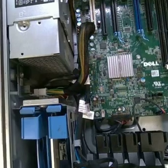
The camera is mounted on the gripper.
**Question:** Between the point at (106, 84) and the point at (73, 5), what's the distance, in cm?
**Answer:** 16.6 cm

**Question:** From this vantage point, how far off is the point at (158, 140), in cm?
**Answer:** 27.0 cm

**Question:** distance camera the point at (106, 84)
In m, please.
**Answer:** 0.358 m

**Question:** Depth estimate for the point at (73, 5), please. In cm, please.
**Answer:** 37.7 cm

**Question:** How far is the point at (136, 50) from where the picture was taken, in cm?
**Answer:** 36.3 cm

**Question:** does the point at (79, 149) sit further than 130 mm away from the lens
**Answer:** yep

